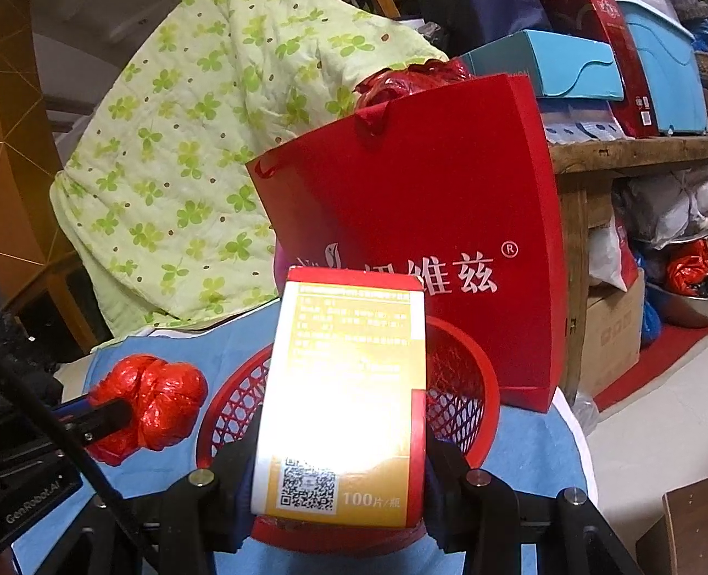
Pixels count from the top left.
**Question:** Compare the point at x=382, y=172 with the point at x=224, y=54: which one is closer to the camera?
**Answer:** Looks like the point at x=382, y=172.

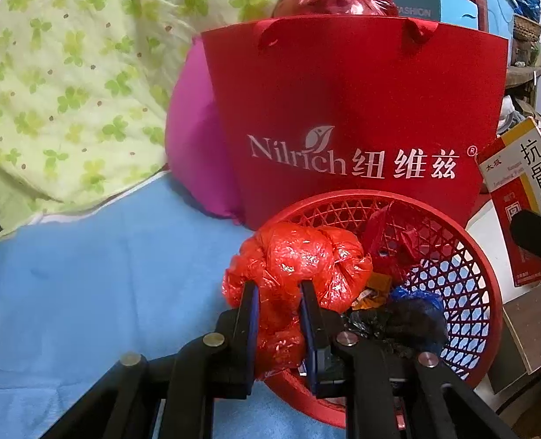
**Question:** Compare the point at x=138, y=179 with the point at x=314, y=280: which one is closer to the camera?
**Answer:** Looks like the point at x=314, y=280.

